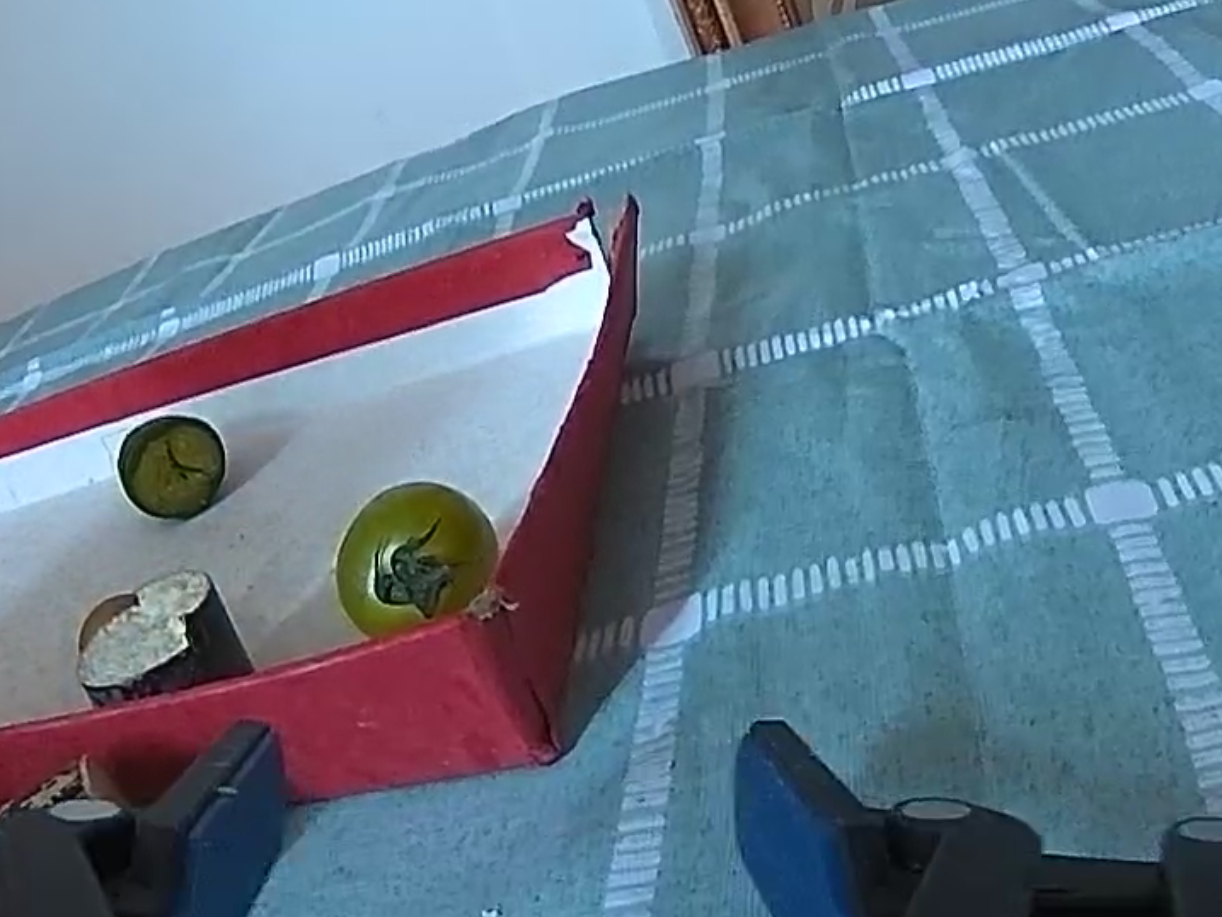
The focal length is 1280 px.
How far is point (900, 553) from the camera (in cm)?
22.6
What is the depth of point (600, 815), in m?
0.197
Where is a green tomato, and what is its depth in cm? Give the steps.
Position in the image: (415, 558)
Opposite edges: (336, 579), (491, 527)
Apparent size = sqrt((491 - 336)**2 + (579 - 527)**2) = 163 px
Physical size ~ 3.2 cm
Depth = focal length * physical size / apparent size = 1280 * 3.2 / 163 = 25.1 cm
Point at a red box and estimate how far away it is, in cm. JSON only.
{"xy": [452, 696], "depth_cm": 20.9}
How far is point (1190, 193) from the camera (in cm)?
30.2
